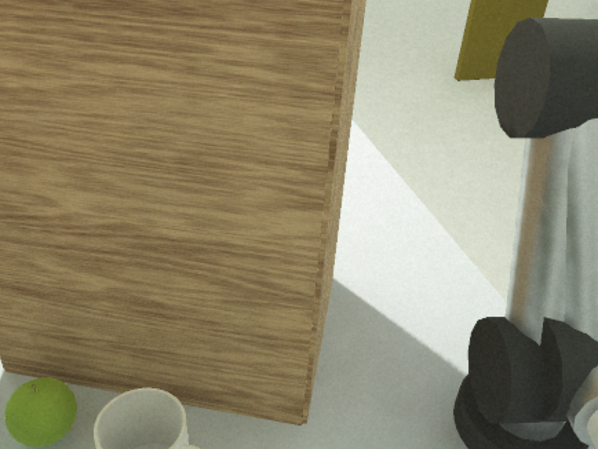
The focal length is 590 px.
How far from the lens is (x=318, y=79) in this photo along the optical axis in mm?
423

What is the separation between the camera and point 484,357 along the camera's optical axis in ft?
2.007

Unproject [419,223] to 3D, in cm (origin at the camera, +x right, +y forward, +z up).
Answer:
(19.9, 98.6, 0.1)

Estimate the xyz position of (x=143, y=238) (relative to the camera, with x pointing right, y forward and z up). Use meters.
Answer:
(-0.141, 0.535, -0.013)

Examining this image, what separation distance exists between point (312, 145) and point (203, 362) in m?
0.286

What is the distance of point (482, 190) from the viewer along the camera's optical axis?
2.502m

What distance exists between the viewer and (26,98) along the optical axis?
47.1 cm

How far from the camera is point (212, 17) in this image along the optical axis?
41.0 centimetres

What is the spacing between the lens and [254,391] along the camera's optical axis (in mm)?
632

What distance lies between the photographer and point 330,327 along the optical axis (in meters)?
0.778

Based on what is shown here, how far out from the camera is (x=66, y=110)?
471 millimetres

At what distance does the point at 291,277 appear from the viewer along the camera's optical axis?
53.2cm

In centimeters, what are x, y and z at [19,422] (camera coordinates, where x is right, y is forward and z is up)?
(-27.3, 57.4, -19.4)

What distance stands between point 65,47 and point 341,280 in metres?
0.523
